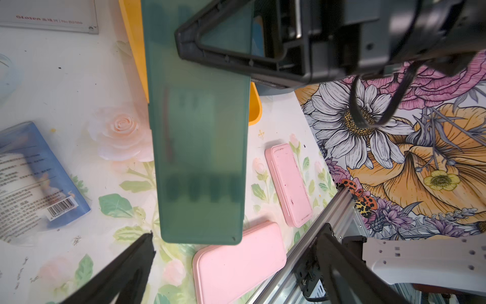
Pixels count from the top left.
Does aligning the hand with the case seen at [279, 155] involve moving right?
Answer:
yes
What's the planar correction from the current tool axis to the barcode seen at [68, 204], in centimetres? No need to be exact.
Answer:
22 cm left, then 8 cm down
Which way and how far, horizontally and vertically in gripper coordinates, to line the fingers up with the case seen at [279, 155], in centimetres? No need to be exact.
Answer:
11 cm right, then 14 cm down
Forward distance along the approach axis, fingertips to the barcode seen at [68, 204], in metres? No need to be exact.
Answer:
0.11 m
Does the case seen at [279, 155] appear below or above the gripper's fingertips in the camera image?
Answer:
above
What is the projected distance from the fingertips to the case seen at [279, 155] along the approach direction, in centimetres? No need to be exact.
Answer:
34 cm
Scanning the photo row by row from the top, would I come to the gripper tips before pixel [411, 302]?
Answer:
yes
